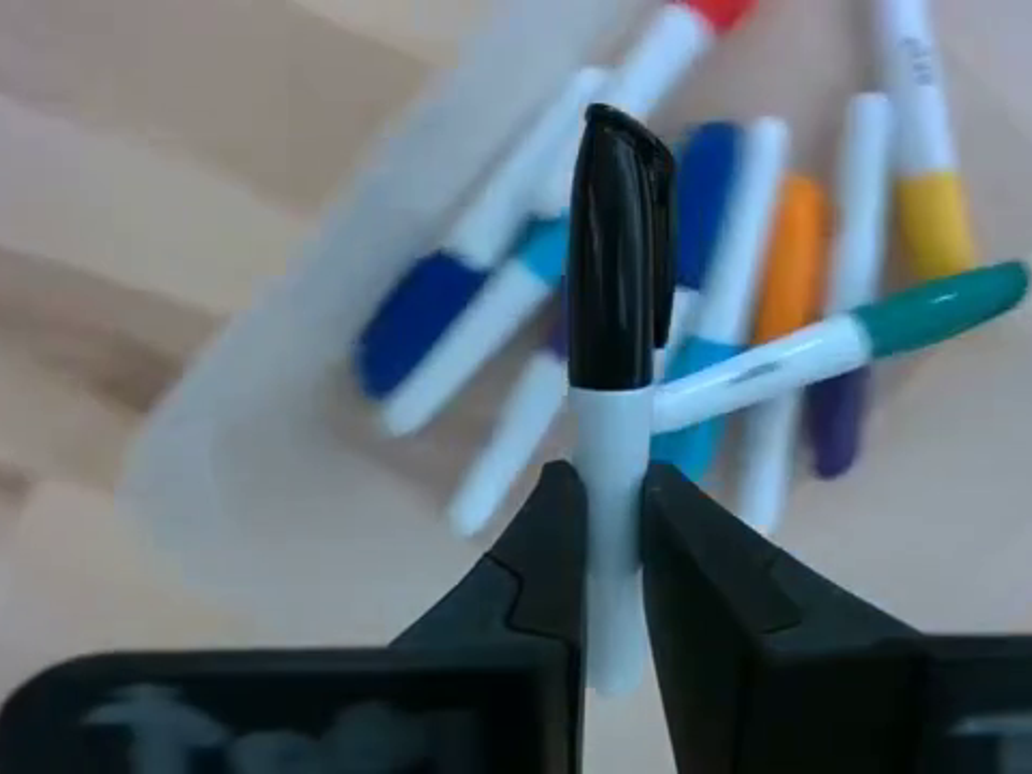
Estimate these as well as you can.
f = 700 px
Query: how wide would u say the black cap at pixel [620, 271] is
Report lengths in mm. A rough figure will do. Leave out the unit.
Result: 14
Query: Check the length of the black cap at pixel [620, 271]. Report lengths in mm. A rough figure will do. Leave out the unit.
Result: 37
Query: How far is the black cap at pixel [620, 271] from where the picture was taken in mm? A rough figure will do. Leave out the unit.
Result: 94
